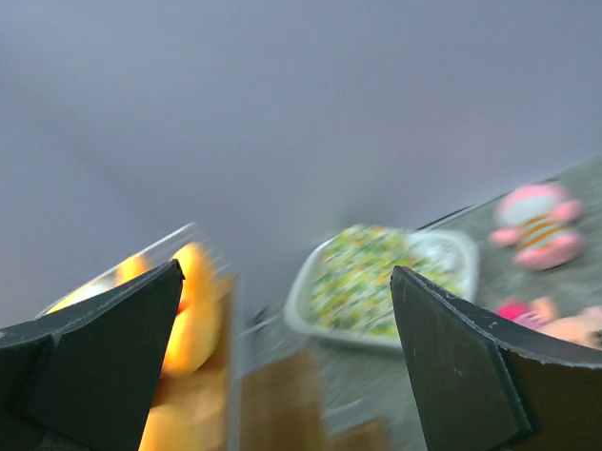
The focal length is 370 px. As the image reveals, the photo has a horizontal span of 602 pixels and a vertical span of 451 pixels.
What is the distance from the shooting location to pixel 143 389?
0.376 feet

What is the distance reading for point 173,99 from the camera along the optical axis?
636mm

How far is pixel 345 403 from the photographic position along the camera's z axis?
0.661m

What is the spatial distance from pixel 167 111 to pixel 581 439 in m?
0.693

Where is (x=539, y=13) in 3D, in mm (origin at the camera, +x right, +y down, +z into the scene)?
(390, -347, 607)

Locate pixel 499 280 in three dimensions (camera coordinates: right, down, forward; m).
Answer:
(0.364, 0.100, 0.678)

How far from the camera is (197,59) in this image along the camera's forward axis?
0.603 metres

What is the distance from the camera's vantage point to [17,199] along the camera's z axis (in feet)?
2.205

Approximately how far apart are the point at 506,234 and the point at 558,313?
0.160 m

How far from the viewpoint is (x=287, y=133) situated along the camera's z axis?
69.3 centimetres

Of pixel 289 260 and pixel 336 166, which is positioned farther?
pixel 289 260

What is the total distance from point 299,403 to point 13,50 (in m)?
0.651

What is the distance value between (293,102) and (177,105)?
0.661 feet

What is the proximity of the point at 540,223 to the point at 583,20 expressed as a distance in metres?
0.342

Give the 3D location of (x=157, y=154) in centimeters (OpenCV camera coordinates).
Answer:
(-26.7, -13.2, 69.3)

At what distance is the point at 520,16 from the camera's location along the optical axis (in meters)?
0.607

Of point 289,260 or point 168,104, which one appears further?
point 289,260

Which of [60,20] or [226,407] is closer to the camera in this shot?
[226,407]

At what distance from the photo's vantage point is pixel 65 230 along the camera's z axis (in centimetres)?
73.1

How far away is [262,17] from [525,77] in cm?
47.6

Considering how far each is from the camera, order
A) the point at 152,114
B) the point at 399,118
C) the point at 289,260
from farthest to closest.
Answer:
the point at 289,260 > the point at 399,118 > the point at 152,114

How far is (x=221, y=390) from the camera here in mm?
278

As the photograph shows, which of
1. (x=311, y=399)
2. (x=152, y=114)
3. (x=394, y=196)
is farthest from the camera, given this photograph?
(x=394, y=196)
